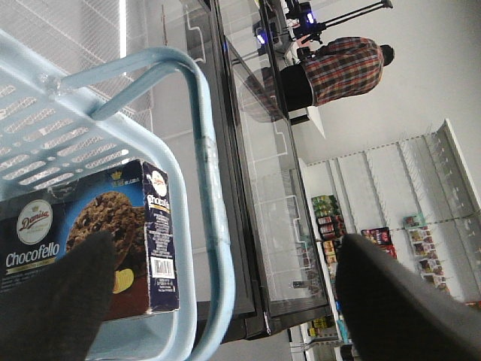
From the tips of the fingers, how far forward along the approach axis is the light blue basket at [52, 144]?
Approx. 19.3 cm.
Please say if the light blue basket at [52, 144] is on the left or right of the tool.
Left.
